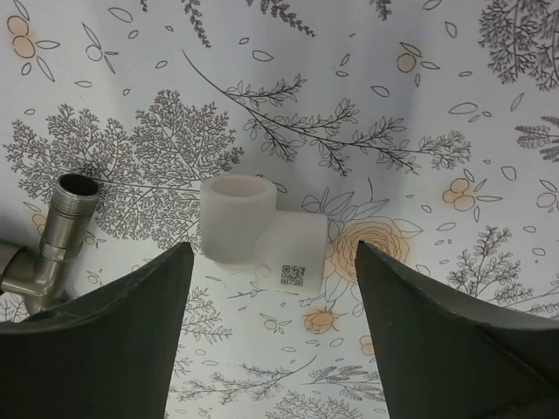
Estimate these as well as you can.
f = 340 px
Q: To decrease the gap between the white plastic cylinder near column 238, row 202 and the faucet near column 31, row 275 by moving only the white plastic cylinder near column 238, row 202, do I sweep it right or left in the image?
A: Left
Q: After flipping this image so left swaps with right, is the faucet on the left or right?
A: Right
Q: Which of the faucet or the white plastic cylinder near column 238, row 202 leaves more empty space between itself and the top of the image?
A: The faucet
